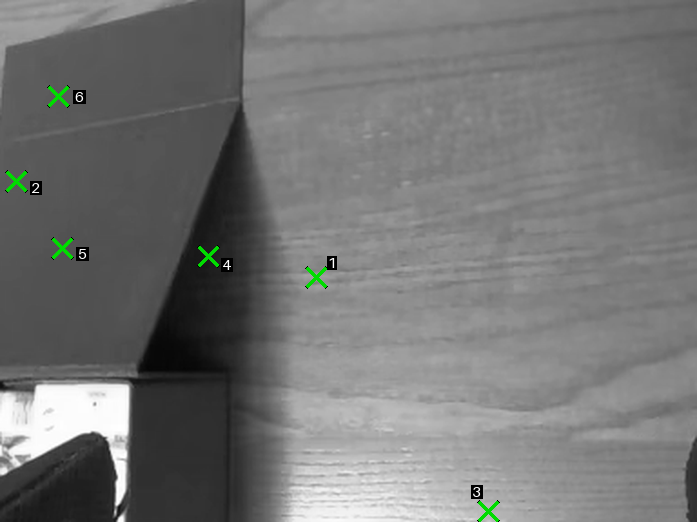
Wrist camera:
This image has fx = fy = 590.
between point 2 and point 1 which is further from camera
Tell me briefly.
Of the pair point 2 and point 1, the one farther out is point 2.

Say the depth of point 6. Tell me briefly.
The camera is separated from point 6 by 42.6 cm.

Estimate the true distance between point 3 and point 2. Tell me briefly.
The Euclidean distance from point 3 to point 2 measures 35.4 cm.

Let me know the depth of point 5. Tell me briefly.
The estimated depth of point 5 from the camera is 34.0 cm.

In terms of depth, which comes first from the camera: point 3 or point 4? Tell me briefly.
Between point 3 and point 4, the lens is nearest to point 3.

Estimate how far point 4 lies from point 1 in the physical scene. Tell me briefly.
The straight-line distance between point 1 and point 4 is 7.4 cm.

